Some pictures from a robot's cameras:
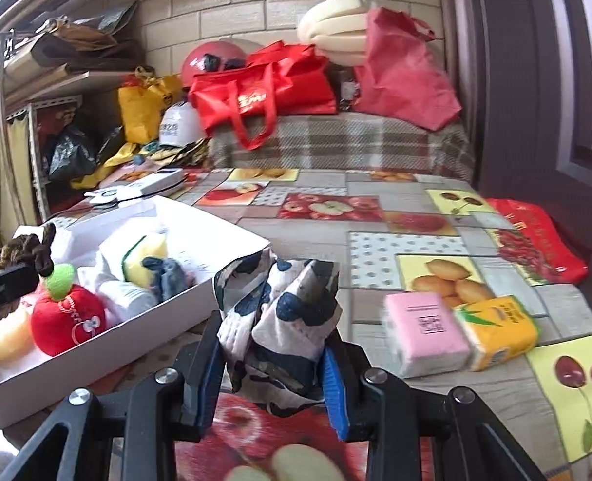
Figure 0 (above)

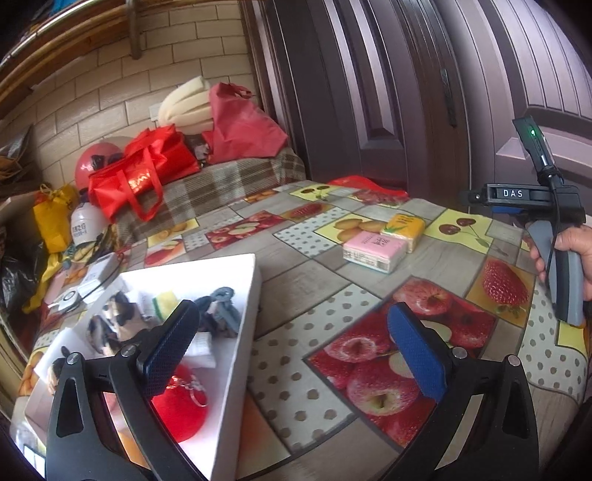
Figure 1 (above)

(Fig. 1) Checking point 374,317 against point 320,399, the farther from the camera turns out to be point 374,317.
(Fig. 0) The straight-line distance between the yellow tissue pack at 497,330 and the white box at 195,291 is 23.6 cm.
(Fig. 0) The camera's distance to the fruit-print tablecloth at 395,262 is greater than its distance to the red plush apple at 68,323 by 16.1 cm.
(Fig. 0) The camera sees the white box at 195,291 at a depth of 22.1 cm.
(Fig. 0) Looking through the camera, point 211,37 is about 95.6 cm away.
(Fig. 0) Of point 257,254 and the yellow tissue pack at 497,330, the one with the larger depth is the yellow tissue pack at 497,330.
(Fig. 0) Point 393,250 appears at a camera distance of 35.3 cm.
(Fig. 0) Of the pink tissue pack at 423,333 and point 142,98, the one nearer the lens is the pink tissue pack at 423,333.
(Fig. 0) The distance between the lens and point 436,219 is 42.4 cm.
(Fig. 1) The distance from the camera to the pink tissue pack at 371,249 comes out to 26.7 cm.
